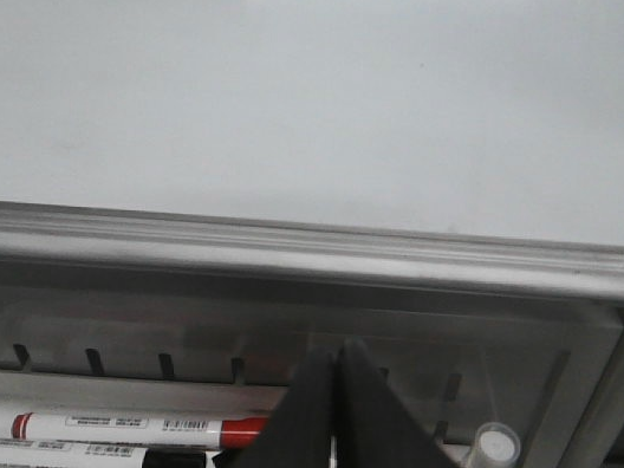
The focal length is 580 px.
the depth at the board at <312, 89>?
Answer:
Approx. 21.6 centimetres
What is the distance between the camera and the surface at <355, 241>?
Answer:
Approx. 20.9 centimetres
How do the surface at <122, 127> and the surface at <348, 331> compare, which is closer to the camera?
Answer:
The surface at <122, 127>
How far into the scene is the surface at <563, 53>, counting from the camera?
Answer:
Approx. 21.2 centimetres
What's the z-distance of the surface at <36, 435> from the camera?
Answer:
Approx. 31.2 centimetres
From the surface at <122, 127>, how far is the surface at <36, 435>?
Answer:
Approx. 18.7 centimetres
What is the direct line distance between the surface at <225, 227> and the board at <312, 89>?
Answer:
Approx. 6.1 centimetres
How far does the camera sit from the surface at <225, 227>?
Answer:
Approx. 21.2 centimetres
